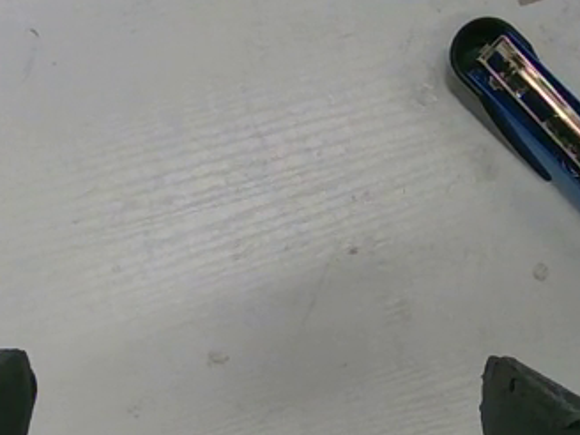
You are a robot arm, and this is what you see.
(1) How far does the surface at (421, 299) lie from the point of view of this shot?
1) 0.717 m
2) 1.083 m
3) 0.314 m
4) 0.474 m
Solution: 3) 0.314 m
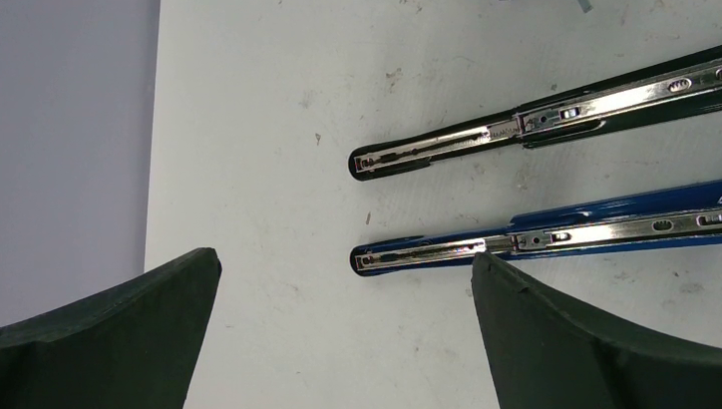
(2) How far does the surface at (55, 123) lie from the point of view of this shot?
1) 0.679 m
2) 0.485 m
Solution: 2) 0.485 m
